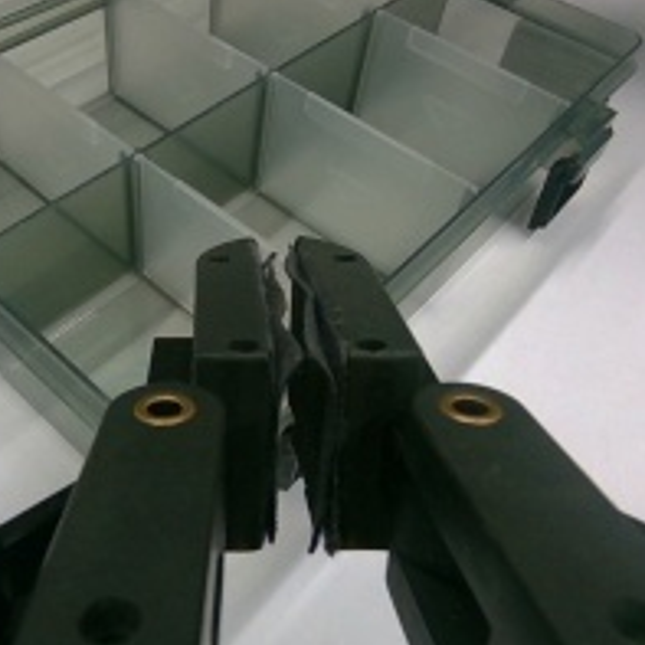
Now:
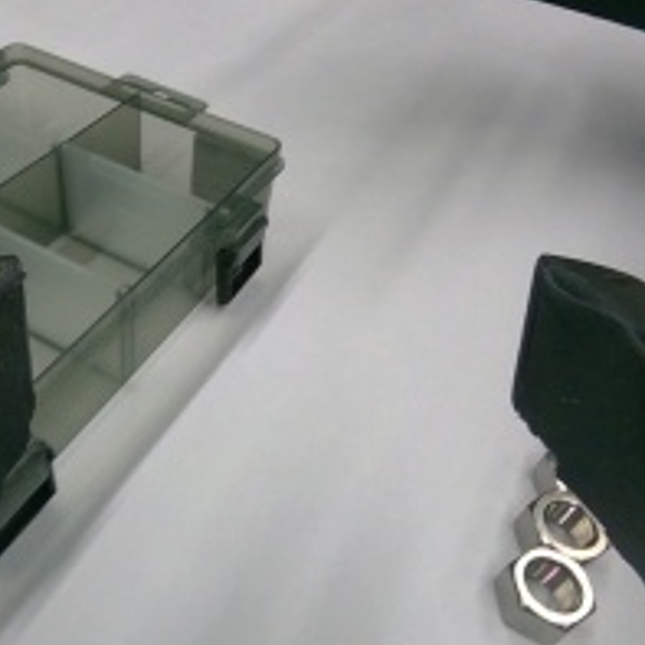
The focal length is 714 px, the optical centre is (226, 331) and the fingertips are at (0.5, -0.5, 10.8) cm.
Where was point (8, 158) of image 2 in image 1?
[296, 21]
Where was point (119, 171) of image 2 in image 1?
[450, 52]
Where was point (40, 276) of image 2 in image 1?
[362, 165]
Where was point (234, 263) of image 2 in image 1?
[572, 179]
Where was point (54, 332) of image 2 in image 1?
[363, 239]
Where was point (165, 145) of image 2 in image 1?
[470, 29]
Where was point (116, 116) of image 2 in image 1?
out of view
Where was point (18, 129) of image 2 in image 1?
out of view
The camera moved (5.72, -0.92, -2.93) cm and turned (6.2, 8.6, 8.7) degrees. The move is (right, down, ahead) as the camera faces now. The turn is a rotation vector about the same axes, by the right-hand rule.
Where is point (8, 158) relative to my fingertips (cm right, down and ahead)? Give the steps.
In image 1: (296, 21)
Lens distortion: small
Corrected for the turn = (296, 21) rotated by (-6.2, -8.6, -8.7) degrees = (148, 110)
Parallax in x = 148 − 8 = 140 px
Pixels from centre = 148 − 226 = -78 px
Depth = (focal length × move right − pixels from centre × move ahead) / parallax = (714 × 5.72 − (-78) × (-2.93)) / 140 = (4084.08 − 228.54) / 140 = 3855.54 / 140 = 27.5 cm
Right of the camera = (x − centre x) × depth / focal length = (8 − 226) × 27.5 / 714 = -8.4 cm
Down from the camera = (y − centre y) × depth / focal length = (158 − 331) × 27.5 / 714 = -6.7 cm
Offset = (right, down, depth) − fingertips = (-8.4, -6.7, 27.5) − (0.5, -0.5, 10.8) = (-8.9, -6.2, 16.7) cm
Would closing now pinch that exact spot? no
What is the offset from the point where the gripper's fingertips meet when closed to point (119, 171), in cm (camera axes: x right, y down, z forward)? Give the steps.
In image 1: (450, 52)
Lens distortion: small
Corrected for the turn = (450, 52) rotated by (-6.2, -8.6, -8.7) degrees = (296, 124)
Parallax in x = 296 − 119 = 177 px
Pixels from centre = 296 − 226 = 70 px
Depth = (focal length × move right − pixels from centre × move ahead) / parallax = (714 × 5.72 − 70 × (-2.93)) / 177 = (4084.08 − (-205.1)) / 177 = 4289.18 / 177 = 24.2 cm
Right of the camera = (x − centre x) × depth / focal length = (119 − 226) × 24.2 / 714 = -3.6 cm
Down from the camera = (y − centre y) × depth / focal length = (171 − 331) × 24.2 / 714 = -5.4 cm
Offset = (right, down, depth) − fingertips = (-3.6, -5.4, 24.2) − (0.5, -0.5, 10.8) = (-4.1, -4.9, 13.4) cm
Would closing now pinch that exact spot? no
